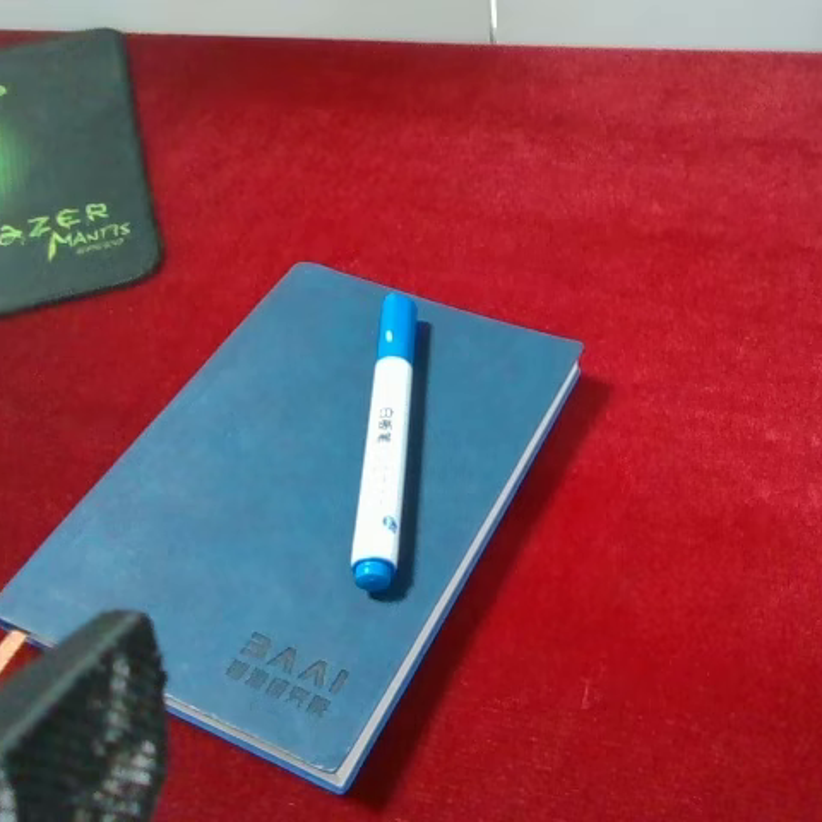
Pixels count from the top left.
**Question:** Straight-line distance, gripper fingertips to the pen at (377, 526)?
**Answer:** 10.6 in

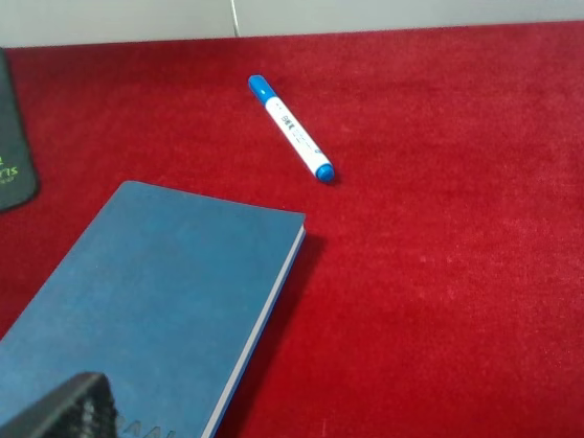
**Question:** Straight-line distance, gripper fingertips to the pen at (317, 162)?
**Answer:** 15.7 in

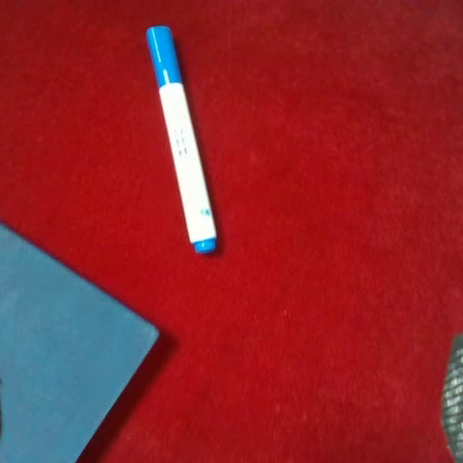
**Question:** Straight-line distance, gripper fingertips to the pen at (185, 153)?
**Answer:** 10.0 in

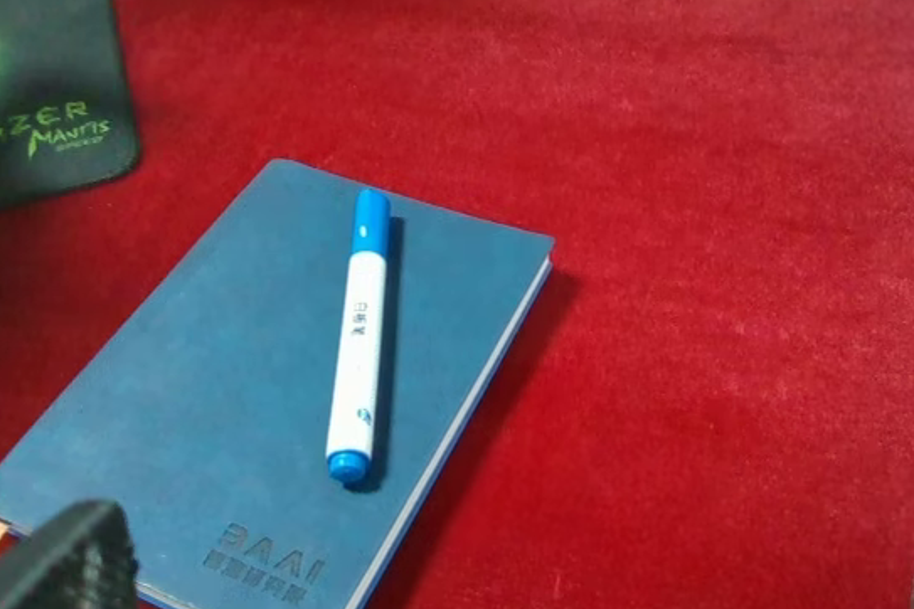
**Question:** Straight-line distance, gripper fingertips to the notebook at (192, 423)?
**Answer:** 12.2 in

